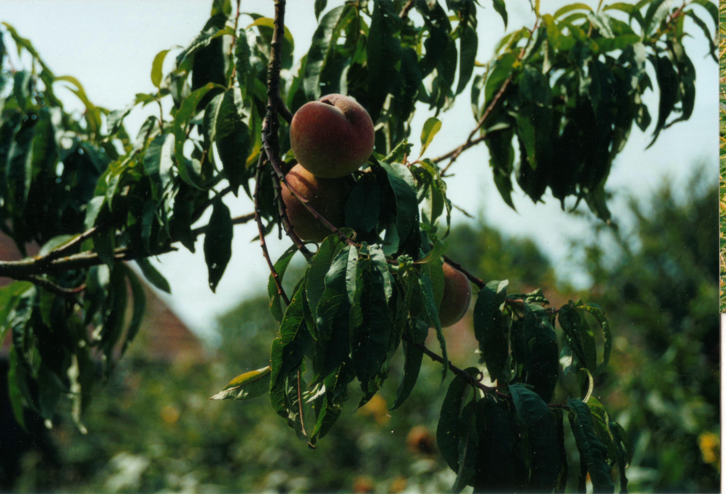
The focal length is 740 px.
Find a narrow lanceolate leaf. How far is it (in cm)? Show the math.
Location: (369, 317)
Opposite edges: (364, 392), (369, 248)
Size in pixels = √((369 − 364)² + (392 − 248)²) = 144 px
Actual size ≈ 10.5 cm
Distance from the camera = focal length × actual size / size in pixels = 740 × 10.5 / 144 = 54.0 cm
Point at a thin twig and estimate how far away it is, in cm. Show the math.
Location: (465, 374)
Opposite edges: (401, 338), (564, 406)
Size in pixels = √((564 − 401)² + (406 − 338)²) = 177 px
Actual size ≈ 15.4 cm
Distance from the camera = focal length × actual size / size in pixels = 740 × 15.4 / 177 = 64.4 cm
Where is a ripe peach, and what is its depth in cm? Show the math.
Location: (332, 136)
Opposite edges: (291, 147), (372, 125)
Size in pixels = √((372 − 291)² + (147 − 125)²) = 84 px
Actual size ≈ 7.9 cm
Distance from the camera = focal length × actual size / size in pixels = 740 × 7.9 / 84 = 69.6 cm
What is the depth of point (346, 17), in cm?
85.1
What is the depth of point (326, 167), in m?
0.693
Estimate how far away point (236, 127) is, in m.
0.767
